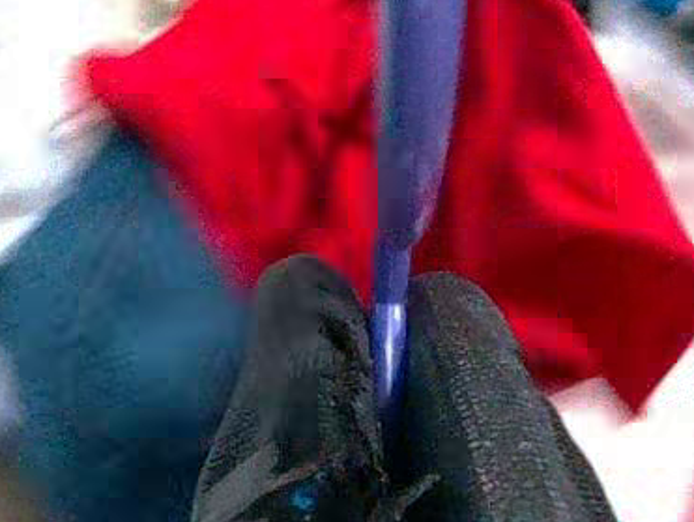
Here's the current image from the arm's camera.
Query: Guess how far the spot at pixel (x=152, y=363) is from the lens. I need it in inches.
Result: approx. 8.2 inches
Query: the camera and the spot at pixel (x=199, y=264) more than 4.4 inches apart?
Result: yes
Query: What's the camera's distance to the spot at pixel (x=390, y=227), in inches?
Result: approx. 3.3 inches
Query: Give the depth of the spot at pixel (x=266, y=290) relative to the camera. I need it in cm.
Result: approx. 8.1 centimeters
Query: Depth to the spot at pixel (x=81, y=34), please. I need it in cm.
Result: approx. 25.6 centimeters
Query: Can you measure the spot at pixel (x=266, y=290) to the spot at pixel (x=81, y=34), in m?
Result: approx. 0.210 meters
